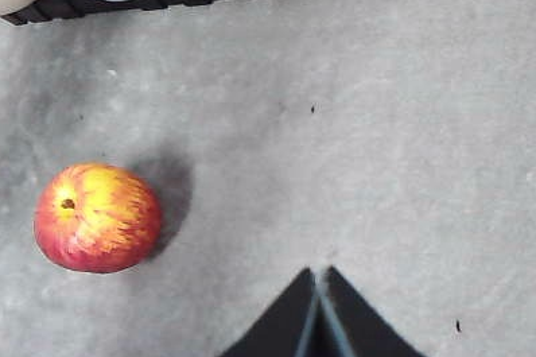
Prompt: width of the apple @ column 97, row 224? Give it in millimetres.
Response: Probably around 78 mm.

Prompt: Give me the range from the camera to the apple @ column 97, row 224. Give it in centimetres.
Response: About 37.8 cm from the camera.

